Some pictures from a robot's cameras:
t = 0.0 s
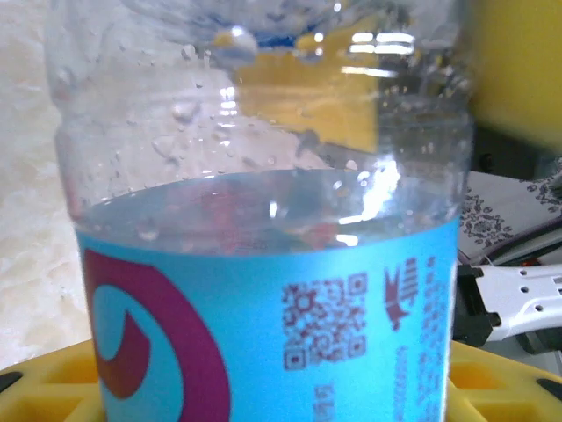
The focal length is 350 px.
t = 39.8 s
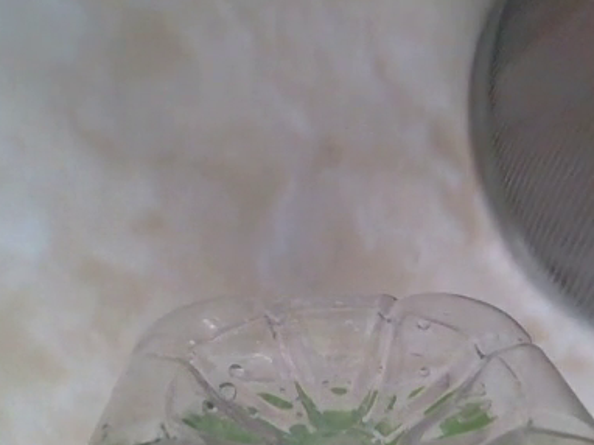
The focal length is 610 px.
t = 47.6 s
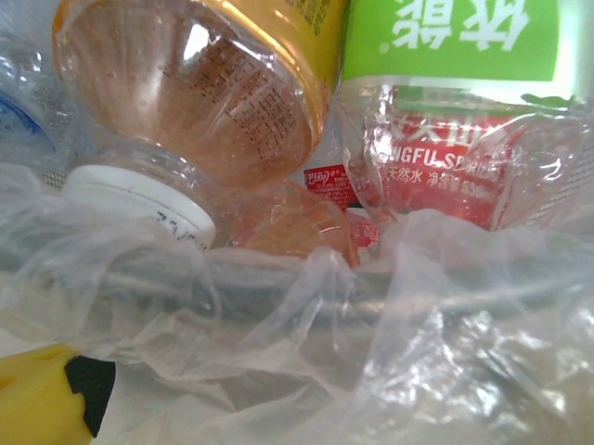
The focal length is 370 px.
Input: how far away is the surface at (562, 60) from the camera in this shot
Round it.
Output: In camera coordinates, the surface at (562, 60) has a depth of 10 cm.
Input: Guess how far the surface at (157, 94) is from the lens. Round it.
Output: Looking through the camera, the surface at (157, 94) is about 11 cm away.
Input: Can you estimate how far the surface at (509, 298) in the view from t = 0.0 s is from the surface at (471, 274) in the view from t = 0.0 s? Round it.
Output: Taking depth into account, the surface at (471, 274) in the view from t = 0.0 s and the surface at (509, 298) in the view from t = 0.0 s are 4 cm apart.
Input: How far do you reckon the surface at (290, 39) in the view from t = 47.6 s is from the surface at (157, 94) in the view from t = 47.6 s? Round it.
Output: The vector from the surface at (290, 39) in the view from t = 47.6 s to the surface at (157, 94) in the view from t = 47.6 s has a length of 4 cm.
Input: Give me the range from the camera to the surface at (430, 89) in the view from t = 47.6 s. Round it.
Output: The depth of the surface at (430, 89) in the view from t = 47.6 s is 11 cm.
